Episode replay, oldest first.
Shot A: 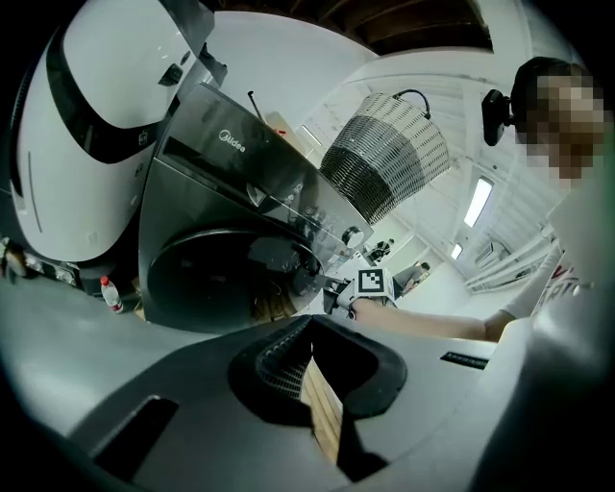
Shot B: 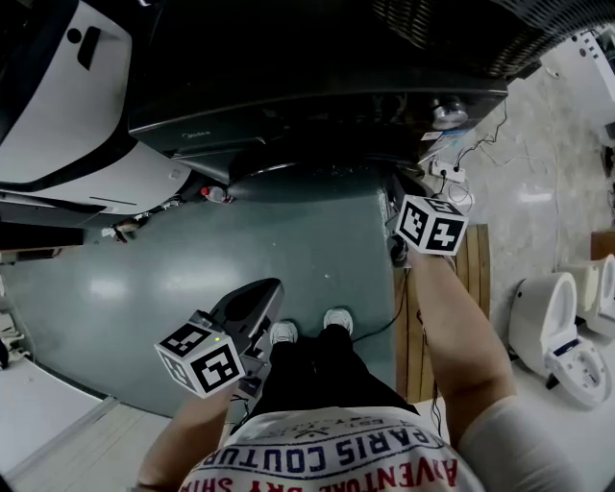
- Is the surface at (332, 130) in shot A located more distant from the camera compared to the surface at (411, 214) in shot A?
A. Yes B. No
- B.
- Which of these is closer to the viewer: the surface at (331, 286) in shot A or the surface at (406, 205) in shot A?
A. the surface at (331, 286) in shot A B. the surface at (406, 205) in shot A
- A.
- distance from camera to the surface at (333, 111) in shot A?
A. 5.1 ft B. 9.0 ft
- B.
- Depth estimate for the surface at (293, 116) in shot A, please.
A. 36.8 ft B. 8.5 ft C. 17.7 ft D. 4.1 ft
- D.
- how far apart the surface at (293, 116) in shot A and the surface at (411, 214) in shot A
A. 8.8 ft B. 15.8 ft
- B.
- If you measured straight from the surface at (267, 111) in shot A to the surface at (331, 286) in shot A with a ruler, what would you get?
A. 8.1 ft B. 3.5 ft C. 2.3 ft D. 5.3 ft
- D.
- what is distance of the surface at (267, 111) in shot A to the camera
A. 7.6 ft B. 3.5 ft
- B.
